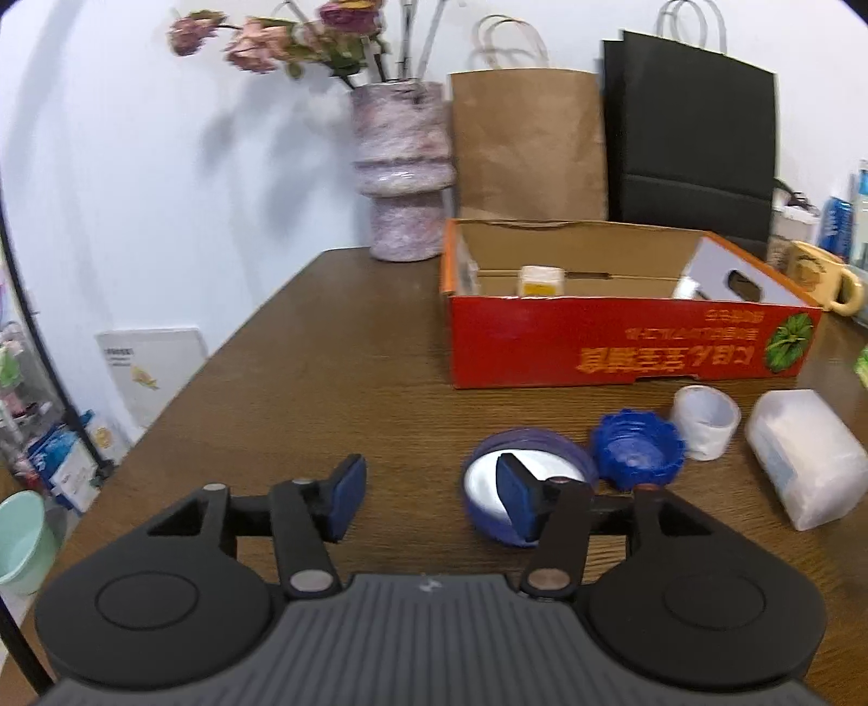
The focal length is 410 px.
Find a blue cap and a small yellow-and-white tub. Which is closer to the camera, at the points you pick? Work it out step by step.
Blue cap: at (637, 453), depth ≈ 20.1 cm
Small yellow-and-white tub: at (540, 279), depth ≈ 37.2 cm
Depths: 20.1 < 37.2
Closer: blue cap
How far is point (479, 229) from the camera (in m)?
0.45
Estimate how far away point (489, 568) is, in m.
0.17
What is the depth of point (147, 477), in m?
0.22
